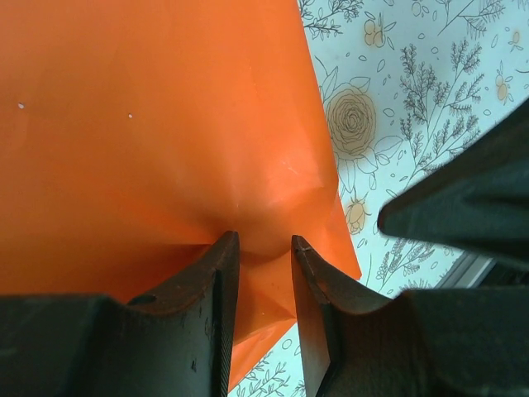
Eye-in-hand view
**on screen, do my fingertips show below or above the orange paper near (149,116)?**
below

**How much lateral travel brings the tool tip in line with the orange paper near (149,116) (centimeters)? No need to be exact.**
5 left

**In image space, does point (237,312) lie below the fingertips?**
yes

